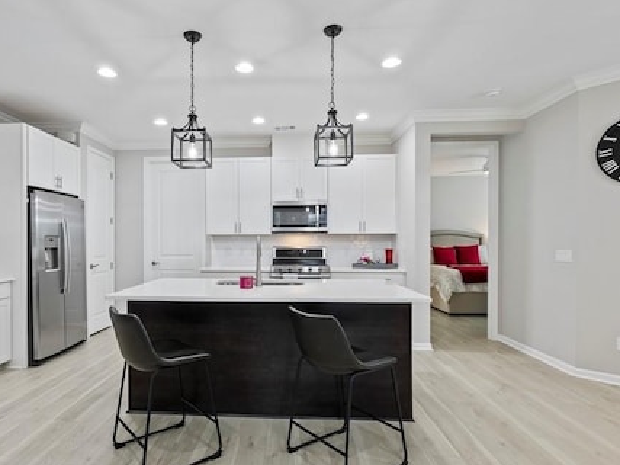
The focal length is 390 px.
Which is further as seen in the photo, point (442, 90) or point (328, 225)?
point (328, 225)

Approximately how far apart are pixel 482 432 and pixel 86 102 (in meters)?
4.48

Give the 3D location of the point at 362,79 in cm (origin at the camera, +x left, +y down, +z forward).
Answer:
(-43, -136, 361)

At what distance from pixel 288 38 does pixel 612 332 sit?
3643mm

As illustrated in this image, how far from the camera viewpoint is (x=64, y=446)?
82.3 inches

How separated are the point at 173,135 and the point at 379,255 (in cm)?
351

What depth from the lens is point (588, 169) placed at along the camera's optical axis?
12.5ft

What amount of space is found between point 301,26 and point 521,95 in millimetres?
2636

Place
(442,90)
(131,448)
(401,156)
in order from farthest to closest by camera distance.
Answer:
(401,156)
(442,90)
(131,448)

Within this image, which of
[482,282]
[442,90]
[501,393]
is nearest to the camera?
[501,393]

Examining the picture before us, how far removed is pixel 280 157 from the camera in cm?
520

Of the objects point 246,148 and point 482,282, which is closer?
point 246,148

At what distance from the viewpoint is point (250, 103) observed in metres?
4.10

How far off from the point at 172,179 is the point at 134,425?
12.1 ft

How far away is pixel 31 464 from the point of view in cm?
190

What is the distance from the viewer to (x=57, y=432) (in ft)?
7.35

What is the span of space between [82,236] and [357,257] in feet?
11.6

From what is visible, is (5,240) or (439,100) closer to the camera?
(5,240)

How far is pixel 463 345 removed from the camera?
4.74 meters

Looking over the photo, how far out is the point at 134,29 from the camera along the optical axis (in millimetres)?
2562

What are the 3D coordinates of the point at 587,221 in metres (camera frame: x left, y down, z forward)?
(-2.41, -0.09, 3.79)

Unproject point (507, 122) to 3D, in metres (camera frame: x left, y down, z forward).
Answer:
(-2.12, -1.19, 4.64)

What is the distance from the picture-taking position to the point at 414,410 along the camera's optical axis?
2.87 meters
